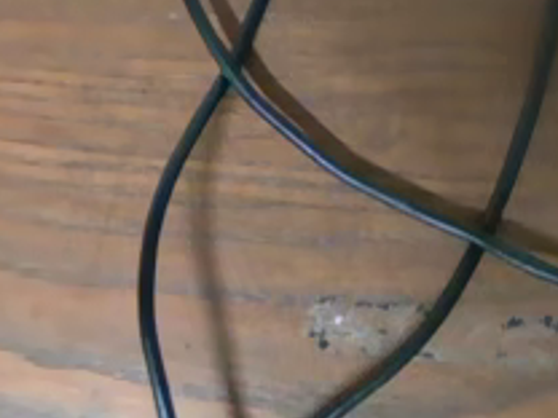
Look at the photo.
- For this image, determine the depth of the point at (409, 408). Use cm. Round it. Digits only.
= 25
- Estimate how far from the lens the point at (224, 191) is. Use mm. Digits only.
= 266
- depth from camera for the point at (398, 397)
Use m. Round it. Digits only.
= 0.25
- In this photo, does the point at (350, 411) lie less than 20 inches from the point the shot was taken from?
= Yes.
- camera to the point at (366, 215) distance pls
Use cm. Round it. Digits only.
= 26
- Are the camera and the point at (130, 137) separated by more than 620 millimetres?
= No.
